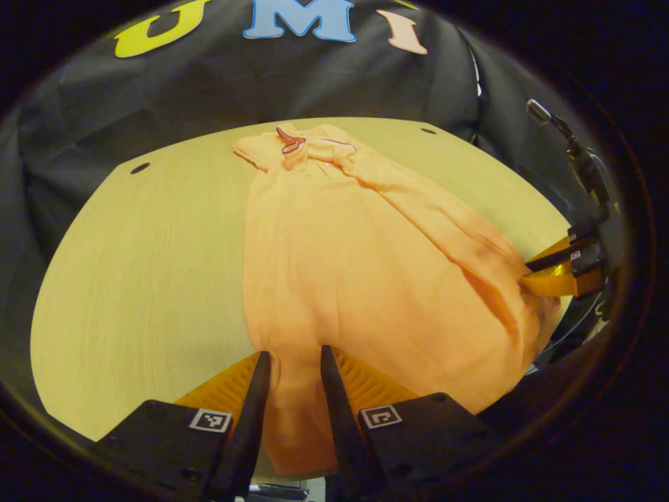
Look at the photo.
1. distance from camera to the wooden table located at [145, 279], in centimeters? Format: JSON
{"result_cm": 17}
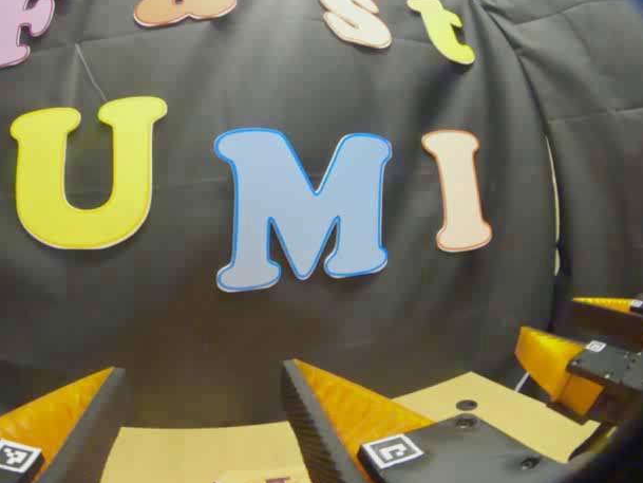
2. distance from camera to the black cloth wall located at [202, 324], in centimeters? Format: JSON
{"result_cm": 62}
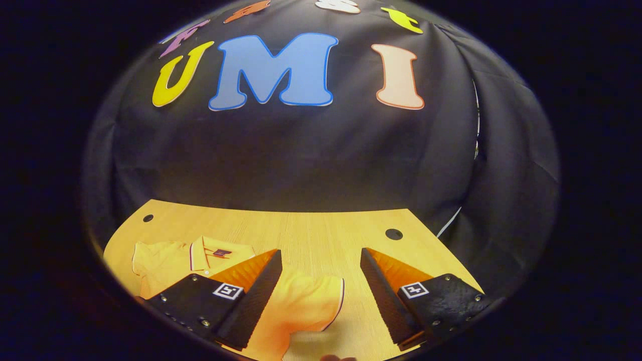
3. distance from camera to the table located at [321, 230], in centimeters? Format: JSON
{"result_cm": 41}
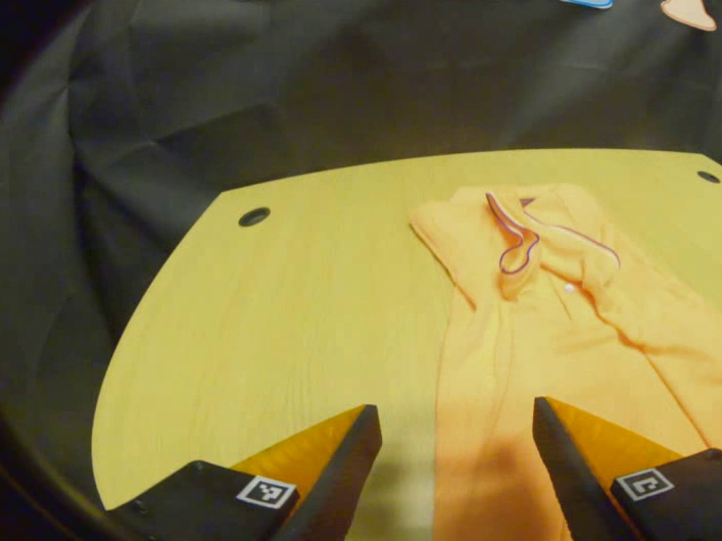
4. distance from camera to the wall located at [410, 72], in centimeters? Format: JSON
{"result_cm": 47}
